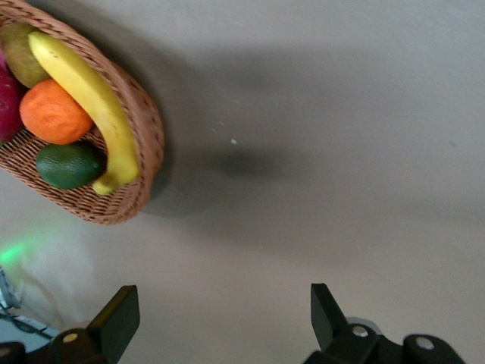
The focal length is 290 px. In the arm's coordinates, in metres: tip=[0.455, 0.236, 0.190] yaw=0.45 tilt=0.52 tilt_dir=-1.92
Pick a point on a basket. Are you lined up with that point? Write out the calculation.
Basket: at (115, 208)
Spot straight below the gripper: (299, 162)
Gap right in the image ≈ -0.226 m
Gap up in the image ≈ -0.075 m
Image right, in the arm's axes = (cos(yaw), sin(yaw)) = (cos(0.45), sin(0.45)) = (0.900, 0.435)
Image up, in the arm's axes = (-sin(yaw), cos(yaw)) = (-0.435, 0.900)
Move = gap right × image right + gap up × image up = -0.226 × (0.900, 0.435) + (-0.075) × (-0.435, 0.900) = (-0.171, -0.166) m
Target = tip + move = (0.455, 0.236) + (-0.171, -0.166) = (0.284, 0.070) m
Distance to move = √((-0.171)² + (-0.166)²) = 0.238 m
Lined up (within 0.02 m)? 0.238 ≥ 0.02, so no
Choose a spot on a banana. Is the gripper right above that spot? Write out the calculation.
Banana: at (66, 67)
Spot straight below the gripper: (299, 162)
Gap right in the image ≈ -0.242 m
Gap up in the image ≈ 0.099 m
Image right, in the arm's axes = (cos(yaw), sin(yaw)) = (cos(0.45), sin(0.45)) = (0.900, 0.435)
Image up, in the arm's axes = (-sin(yaw), cos(yaw)) = (-0.435, 0.900)
Move = gap right × image right + gap up × image up = -0.242 × (0.900, 0.435) + 0.099 × (-0.435, 0.900) = (-0.261, -0.016) m
Target = tip + move = (0.455, 0.236) + (-0.261, -0.016) = (0.194, 0.220) m
Distance to move = √((-0.261)² + (-0.016)²) = 0.261 m
Lined up (within 0.02 m)? 0.261 ≥ 0.02, so no
